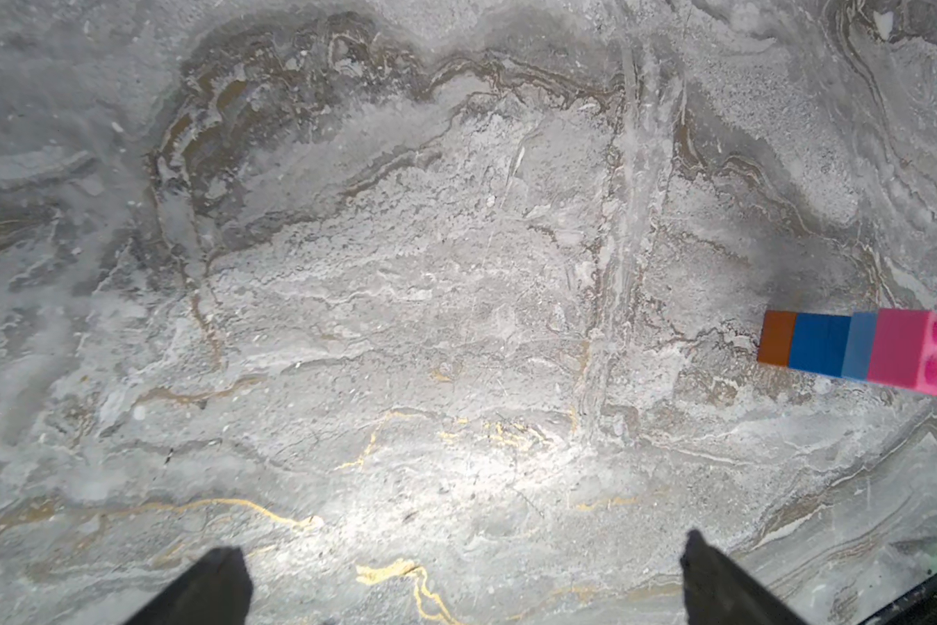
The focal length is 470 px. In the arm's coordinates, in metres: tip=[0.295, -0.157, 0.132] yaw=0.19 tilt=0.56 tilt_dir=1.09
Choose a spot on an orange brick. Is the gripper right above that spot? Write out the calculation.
Orange brick: at (779, 320)
Going straight down, the gripper lands at: (369, 422)
Gap right in the picture ≈ 0.246 m
Gap up in the picture ≈ 0.038 m
Picture right, in the arm's axes = (cos(yaw), sin(yaw)) = (cos(0.19), sin(0.19)) = (0.982, 0.189)
Picture up, in the arm's axes = (-sin(yaw), cos(yaw)) = (-0.189, 0.982)
Move = gap right × picture right + gap up × picture up = 0.246 × (0.982, 0.189) + 0.038 × (-0.189, 0.982) = (0.234, 0.084) m
Target = tip + move = (0.295, -0.157) + (0.234, 0.084) = (0.529, -0.073) m
Distance to move = √(0.234² + 0.084²) = 0.249 m
Lined up (within 0.02 m)? 0.249 ≥ 0.02, so no
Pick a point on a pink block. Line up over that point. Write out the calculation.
Pink block: at (923, 343)
Going straight down, the gripper lands at: (369, 422)
Gap right in the picture ≈ 0.211 m
Gap up in the picture ≈ 0.034 m
Picture right, in the arm's axes = (cos(yaw), sin(yaw)) = (cos(0.19), sin(0.19)) = (0.982, 0.189)
Picture up, in the arm's axes = (-sin(yaw), cos(yaw)) = (-0.189, 0.982)
Move = gap right × picture right + gap up × picture up = 0.211 × (0.982, 0.189) + 0.034 × (-0.189, 0.982) = (0.201, 0.073) m
Target = tip + move = (0.295, -0.157) + (0.201, 0.073) = (0.496, -0.084) m
Distance to move = √(0.201² + 0.073²) = 0.214 m
Lined up already (within 0.02 m)? 0.214 ≥ 0.02, so no
